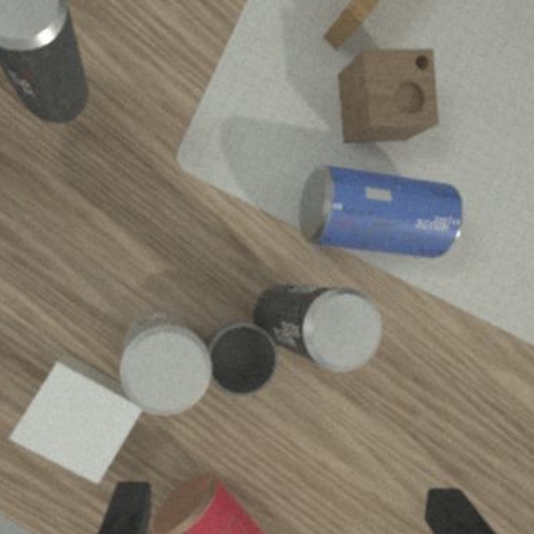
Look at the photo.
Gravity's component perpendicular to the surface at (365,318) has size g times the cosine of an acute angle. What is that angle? 0 degrees.
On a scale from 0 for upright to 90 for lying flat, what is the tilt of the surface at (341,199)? 90 degrees.
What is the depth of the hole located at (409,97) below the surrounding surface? 0.7 centimeters.
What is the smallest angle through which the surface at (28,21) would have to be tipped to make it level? 0 degrees.
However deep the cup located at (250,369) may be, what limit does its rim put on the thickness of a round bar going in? 5.3 centimeters.
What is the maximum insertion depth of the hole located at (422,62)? 0.9 centimeters.
